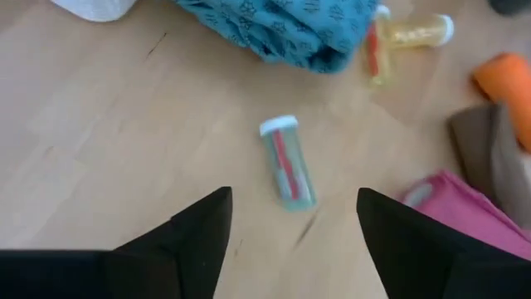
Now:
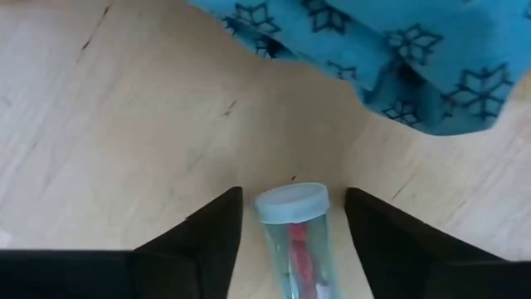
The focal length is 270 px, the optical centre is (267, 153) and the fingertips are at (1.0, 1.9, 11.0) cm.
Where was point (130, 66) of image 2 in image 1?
[177, 65]
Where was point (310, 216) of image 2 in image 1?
[287, 125]
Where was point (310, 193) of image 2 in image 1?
[286, 115]
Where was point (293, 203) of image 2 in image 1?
[278, 119]
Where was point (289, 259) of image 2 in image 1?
[277, 158]
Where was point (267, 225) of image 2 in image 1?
[264, 137]
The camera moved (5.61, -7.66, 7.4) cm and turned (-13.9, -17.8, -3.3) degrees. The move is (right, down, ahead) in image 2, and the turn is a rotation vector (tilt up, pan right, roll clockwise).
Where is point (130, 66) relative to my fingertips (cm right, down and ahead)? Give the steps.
Same point in image 1: (177, 65)
Lens distortion: small
Corrected for the turn = (177, 65) rotated by (13.9, 17.8, 3.3) degrees = (267, -12)
Disparity in x = 267 - 130 = 137 px
Pixels from centre = 267 - 267 = 0 px
Depth = (focal length * move right - pixels from centre * move ahead) / disparity = (270 * 5.61 - 0 * 7.4) / 137 = (1514.7 - 0) / 137 = 1514.7 / 137 = 11.1 cm
Right of the camera = (x - centre x) * depth / focal length = (130 - 267) * 11.1 / 270 = -5.6 cm
Down from the camera = (y - centre y) * depth / focal length = (66 - 153) * 11.1 / 270 = -3.6 cm
Offset = (right, down, depth) - fingertips = (-5.6, -3.6, 11.1) - (1.0, 1.9, 11.0) = (-6.6, -5.5, 0.1) cm
Between the fingers? no
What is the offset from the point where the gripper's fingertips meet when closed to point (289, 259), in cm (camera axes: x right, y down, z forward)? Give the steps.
Same point in image 1: (277, 158)
Lens distortion: small
Corrected for the turn = (277, 158) rotated by (13.9, 17.8, 3.3) degrees = (368, 92)
Disparity in y = 92 - 259 = -167 px
Pixels from centre = 92 - 153 = -61 px
Depth = (focal length * move down - pixels from centre * move ahead) / disparity = (270 * (-7.66) - (-61) * 7.4) / (-167) = (-2068.2 - (-451.4)) / (-167) = -1616.8 / (-167) = 9.7 cm
Right of the camera = (x - centre x) * depth / focal length = (289 - 267) * 9.7 / 270 = 0.8 cm
Down from the camera = (y - centre y) * depth / focal length = (259 - 153) * 9.7 / 270 = 3.8 cm
Offset = (right, down, depth) - fingertips = (0.8, 3.8, 9.7) - (1.0, 1.9, 11.0) = (-0.2, 1.9, -1.3) cm
Between the fingers? maybe
